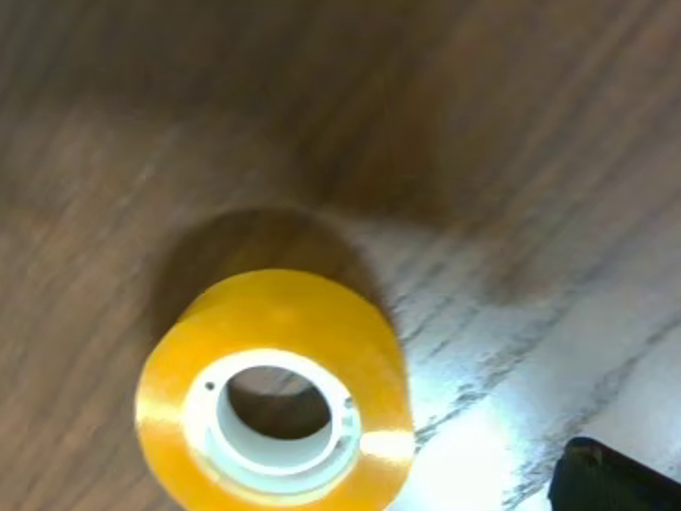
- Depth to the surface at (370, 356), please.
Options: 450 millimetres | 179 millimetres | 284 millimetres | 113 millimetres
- 113 millimetres
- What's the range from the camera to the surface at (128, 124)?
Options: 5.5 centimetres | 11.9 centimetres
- 11.9 centimetres
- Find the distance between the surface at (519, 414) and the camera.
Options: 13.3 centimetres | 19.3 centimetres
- 13.3 centimetres
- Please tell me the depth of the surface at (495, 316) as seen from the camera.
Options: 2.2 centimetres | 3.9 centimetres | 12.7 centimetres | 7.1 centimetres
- 12.7 centimetres
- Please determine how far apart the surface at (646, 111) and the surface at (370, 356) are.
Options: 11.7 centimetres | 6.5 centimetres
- 6.5 centimetres
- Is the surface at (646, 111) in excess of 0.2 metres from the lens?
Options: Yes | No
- No
